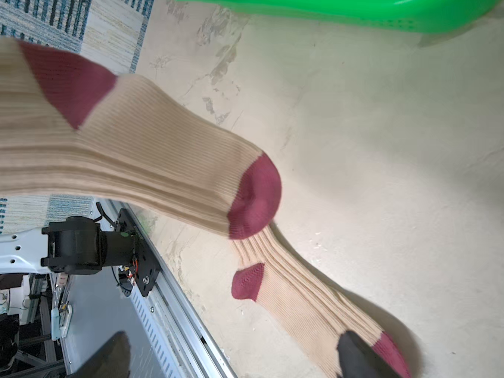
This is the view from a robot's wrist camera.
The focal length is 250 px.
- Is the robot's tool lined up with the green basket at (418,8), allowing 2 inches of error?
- no
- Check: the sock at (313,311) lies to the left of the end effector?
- no
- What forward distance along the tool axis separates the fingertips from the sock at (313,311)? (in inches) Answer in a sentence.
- The forward distance from the fingertips along the tool axis to the sock at (313,311) is 4.6 inches.
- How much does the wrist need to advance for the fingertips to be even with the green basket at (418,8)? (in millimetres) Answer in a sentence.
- The approach depth from the fingertips to the green basket at (418,8) is about 97 millimetres.
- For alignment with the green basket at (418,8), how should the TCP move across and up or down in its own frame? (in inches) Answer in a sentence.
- The alignment correction needed for the green basket at (418,8) in the gripper's frame is 3.7 inches right and 4.5 inches up.
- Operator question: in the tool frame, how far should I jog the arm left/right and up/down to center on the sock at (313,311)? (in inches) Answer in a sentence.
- To center the sock at (313,311) on the tool axis, the gripper moves 3.0 inches right and 4.3 inches down.
